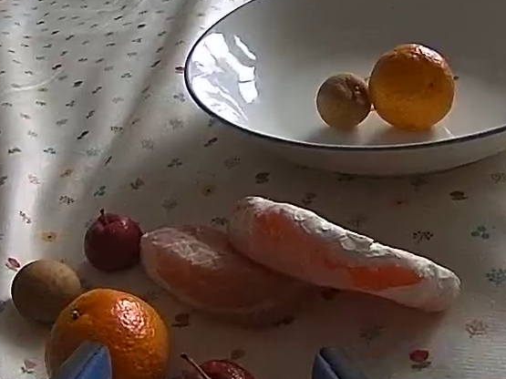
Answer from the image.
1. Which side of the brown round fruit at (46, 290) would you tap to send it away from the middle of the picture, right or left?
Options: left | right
right
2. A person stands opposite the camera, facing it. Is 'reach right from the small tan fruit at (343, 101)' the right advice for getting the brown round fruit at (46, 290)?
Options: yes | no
yes
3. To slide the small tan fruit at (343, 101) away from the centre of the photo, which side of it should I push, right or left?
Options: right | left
left
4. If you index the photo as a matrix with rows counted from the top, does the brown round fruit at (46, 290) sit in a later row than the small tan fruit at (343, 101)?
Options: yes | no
yes
